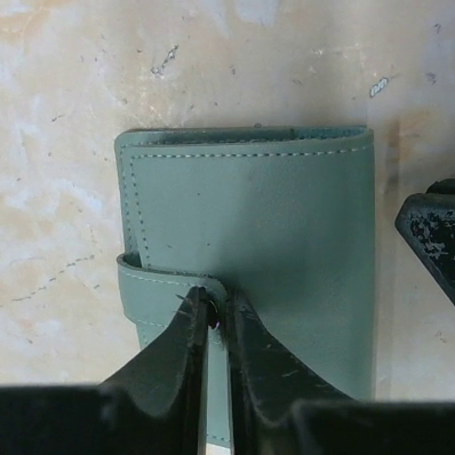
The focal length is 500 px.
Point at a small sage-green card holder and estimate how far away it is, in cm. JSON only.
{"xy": [248, 199], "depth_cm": 13.8}
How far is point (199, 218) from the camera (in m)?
0.145
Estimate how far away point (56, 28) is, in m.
0.157
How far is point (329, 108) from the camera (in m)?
0.138
